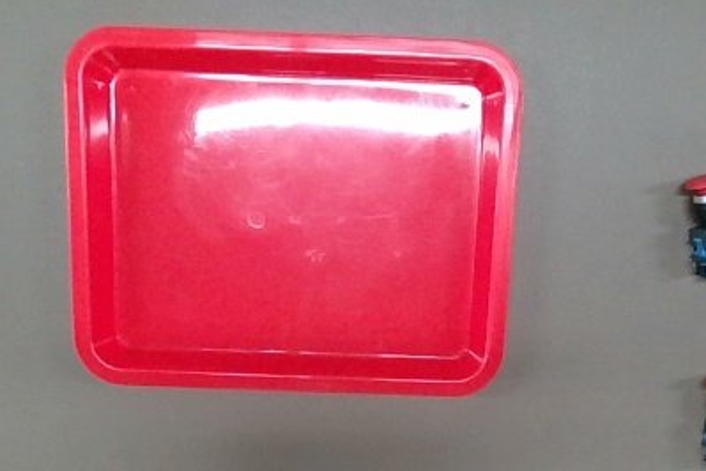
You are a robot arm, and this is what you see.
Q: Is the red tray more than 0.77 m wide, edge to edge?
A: No.
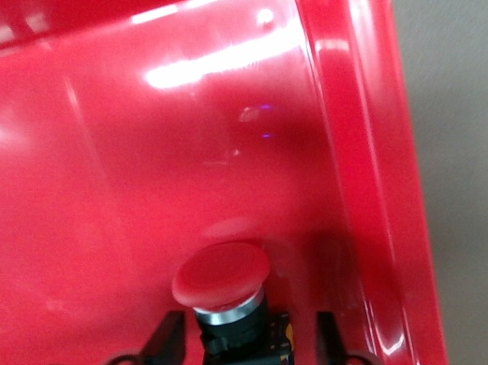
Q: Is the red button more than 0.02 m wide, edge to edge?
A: Yes.
